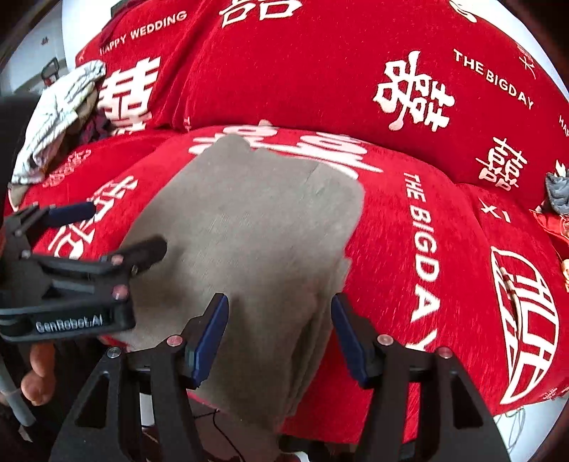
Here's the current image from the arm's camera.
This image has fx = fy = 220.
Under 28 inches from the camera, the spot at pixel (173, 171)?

Yes.

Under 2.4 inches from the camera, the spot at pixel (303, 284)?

No.

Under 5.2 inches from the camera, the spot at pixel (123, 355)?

Yes.

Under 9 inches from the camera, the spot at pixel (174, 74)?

No.

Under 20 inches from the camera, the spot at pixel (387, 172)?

Yes.

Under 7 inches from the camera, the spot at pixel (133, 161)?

No.

